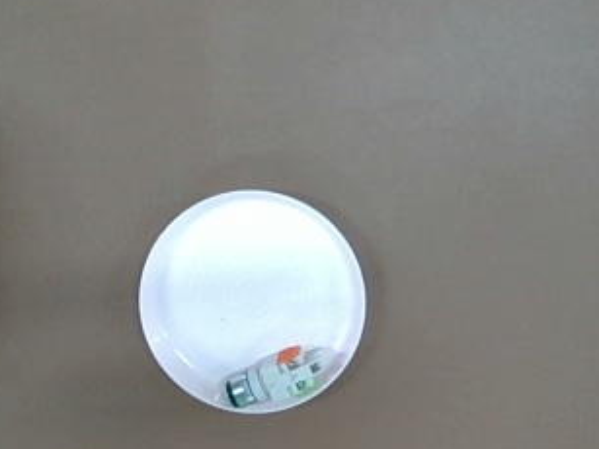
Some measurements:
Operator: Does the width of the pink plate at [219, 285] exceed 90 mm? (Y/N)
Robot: Y
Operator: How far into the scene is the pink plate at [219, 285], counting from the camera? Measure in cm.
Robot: ~62.8 cm
